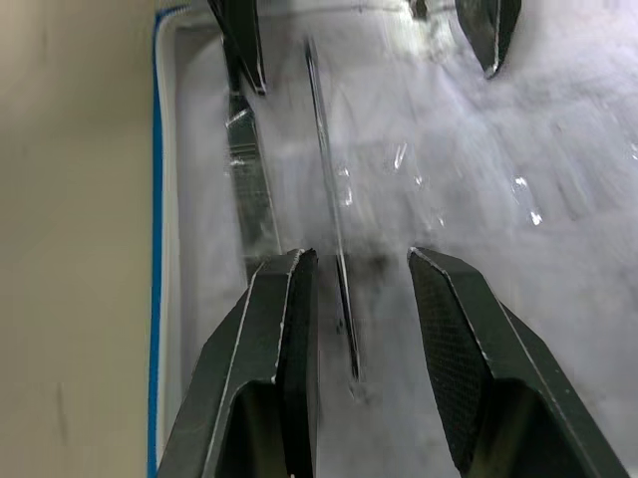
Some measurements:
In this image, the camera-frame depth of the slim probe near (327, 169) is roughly 109mm.
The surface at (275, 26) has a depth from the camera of 124mm.
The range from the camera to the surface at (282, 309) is 66mm.
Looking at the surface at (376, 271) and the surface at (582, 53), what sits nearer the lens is the surface at (376, 271).
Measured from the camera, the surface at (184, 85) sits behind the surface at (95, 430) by 28mm.
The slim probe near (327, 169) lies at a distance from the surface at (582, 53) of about 95mm.
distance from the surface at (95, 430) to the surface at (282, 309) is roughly 59mm
